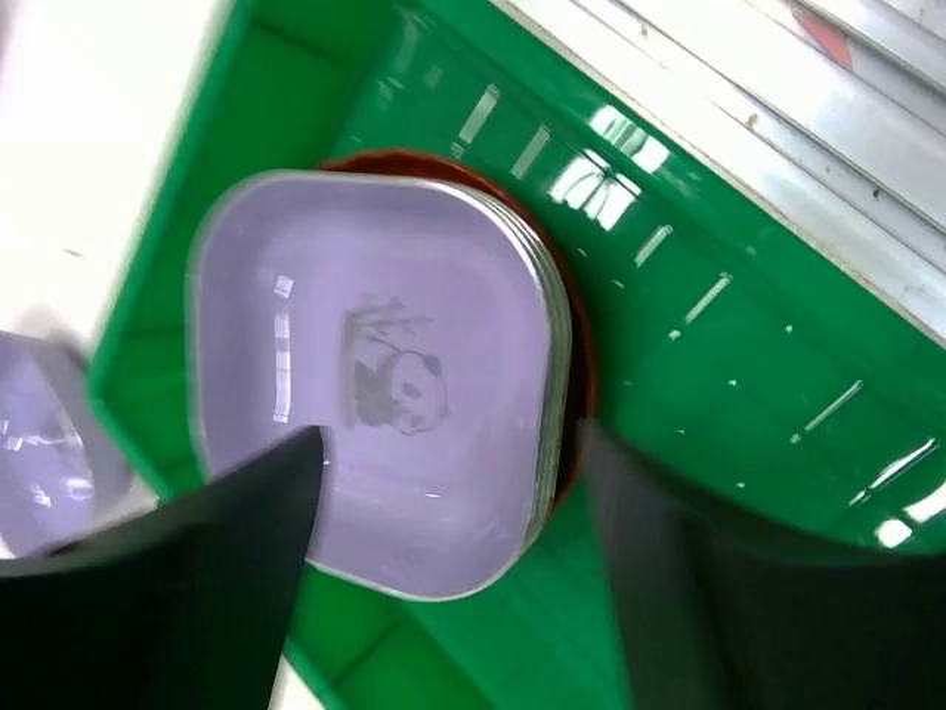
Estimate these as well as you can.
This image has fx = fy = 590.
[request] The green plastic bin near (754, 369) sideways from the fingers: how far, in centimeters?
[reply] Close to 10.1 cm to the right.
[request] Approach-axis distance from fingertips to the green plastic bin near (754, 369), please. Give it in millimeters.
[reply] Around 44 mm to go.
